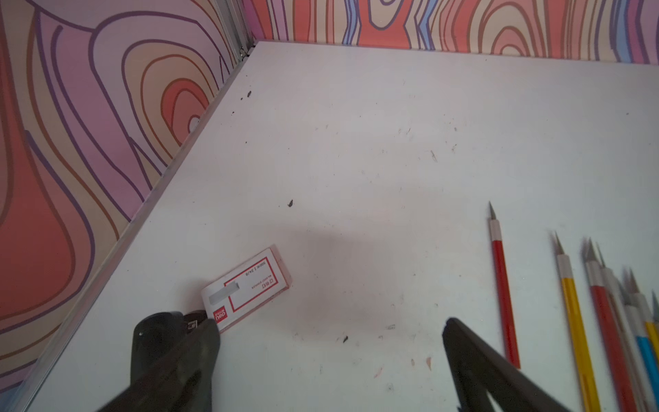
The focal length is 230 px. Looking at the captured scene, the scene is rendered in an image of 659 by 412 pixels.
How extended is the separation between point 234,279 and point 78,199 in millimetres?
190

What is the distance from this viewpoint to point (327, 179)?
10.31 inches

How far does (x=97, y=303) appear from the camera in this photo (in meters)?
0.21

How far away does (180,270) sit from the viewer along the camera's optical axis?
0.725ft

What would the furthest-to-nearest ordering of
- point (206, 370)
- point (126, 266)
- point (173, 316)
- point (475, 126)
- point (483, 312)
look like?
point (475, 126) → point (126, 266) → point (483, 312) → point (173, 316) → point (206, 370)

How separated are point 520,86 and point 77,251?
1.863ft

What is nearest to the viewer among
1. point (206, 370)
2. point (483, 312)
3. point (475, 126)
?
point (206, 370)

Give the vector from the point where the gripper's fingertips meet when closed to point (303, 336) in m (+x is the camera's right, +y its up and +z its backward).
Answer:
(-0.022, -0.052, -0.093)

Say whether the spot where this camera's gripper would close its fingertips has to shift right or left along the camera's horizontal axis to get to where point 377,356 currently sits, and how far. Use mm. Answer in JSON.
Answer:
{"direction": "right", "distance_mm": 37}

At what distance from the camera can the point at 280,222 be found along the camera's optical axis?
23.9 centimetres

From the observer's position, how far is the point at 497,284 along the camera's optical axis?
0.650 feet

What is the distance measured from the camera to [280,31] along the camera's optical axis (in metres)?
0.43

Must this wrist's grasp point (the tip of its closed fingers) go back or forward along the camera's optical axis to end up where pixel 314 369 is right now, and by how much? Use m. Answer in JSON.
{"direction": "forward", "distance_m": 0.082}

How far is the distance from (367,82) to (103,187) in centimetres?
35.4

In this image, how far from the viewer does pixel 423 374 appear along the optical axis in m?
0.17

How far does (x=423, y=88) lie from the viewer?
32.7cm

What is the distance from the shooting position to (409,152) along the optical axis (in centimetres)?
27.3

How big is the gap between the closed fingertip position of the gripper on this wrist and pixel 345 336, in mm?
106

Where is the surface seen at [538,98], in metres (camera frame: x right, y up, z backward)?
(0.277, 0.130, -0.306)

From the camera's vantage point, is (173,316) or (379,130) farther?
(379,130)

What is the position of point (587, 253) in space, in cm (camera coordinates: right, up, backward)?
(23.0, -4.3, -20.5)

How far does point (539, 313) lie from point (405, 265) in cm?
10.9

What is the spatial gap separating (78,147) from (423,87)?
16.25 inches

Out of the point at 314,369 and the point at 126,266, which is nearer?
the point at 314,369

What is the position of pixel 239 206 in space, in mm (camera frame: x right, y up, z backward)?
(-100, -4, -251)

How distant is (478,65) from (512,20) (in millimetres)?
80

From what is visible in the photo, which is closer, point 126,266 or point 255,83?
point 126,266
